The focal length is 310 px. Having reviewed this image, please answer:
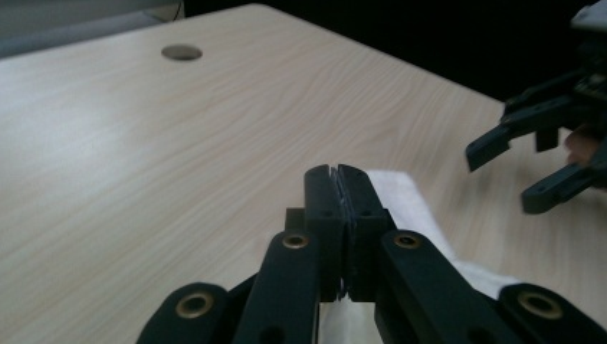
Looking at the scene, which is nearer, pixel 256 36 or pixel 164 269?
pixel 164 269

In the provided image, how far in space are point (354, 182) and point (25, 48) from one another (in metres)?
1.797

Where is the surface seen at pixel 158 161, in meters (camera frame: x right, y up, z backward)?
(-0.118, 0.008, -0.255)

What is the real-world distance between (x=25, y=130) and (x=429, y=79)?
0.477 meters

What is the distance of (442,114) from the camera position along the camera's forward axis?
1.291 feet

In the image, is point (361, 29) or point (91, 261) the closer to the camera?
point (91, 261)

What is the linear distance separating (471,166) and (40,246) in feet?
1.016

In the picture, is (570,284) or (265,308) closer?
(265,308)

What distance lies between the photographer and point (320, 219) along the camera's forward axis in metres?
0.076

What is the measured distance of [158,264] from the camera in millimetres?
194

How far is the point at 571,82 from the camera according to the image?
238 millimetres

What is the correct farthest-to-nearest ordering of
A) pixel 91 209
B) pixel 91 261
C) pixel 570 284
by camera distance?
pixel 570 284
pixel 91 209
pixel 91 261

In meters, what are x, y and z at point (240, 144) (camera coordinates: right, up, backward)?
(-0.057, 0.025, -0.287)

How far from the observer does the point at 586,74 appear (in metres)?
0.224

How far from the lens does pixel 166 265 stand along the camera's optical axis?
194mm

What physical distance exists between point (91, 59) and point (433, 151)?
391 mm

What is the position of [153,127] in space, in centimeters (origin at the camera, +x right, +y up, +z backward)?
(-13.7, 4.1, -28.4)

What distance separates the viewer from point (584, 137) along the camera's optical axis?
24.4 centimetres

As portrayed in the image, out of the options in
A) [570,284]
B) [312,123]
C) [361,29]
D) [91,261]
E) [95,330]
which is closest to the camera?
[95,330]

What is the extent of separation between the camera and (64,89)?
30.1 centimetres

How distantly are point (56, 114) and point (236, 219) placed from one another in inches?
7.71

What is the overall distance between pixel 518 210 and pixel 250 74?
0.321 m

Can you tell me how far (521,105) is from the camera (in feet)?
0.861
